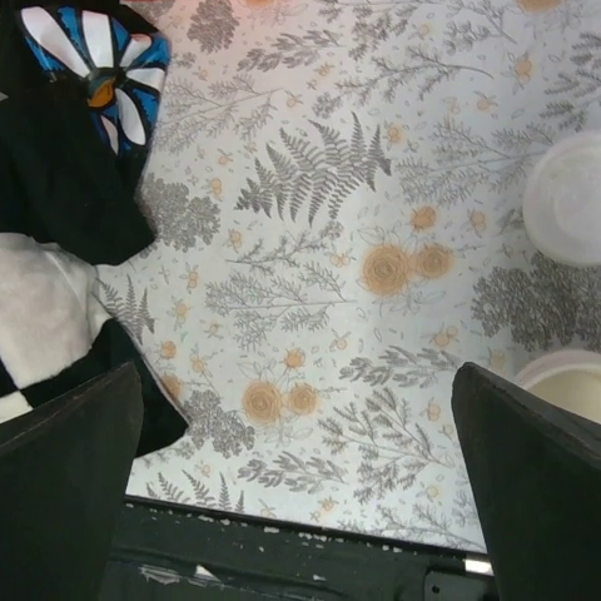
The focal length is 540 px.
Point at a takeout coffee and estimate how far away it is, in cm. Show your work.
Location: (596, 197)
Endpoints: (597, 130), (597, 264)
Size in pixels = 264 - 130 = 134 px
Physical size ≈ 9.3 cm
Depth = focal length · physical size / size in pixels = 540 · 9.3 / 134 = 37.5 cm
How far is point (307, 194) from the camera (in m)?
0.512
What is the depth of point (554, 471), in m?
0.089
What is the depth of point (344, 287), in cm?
49.6
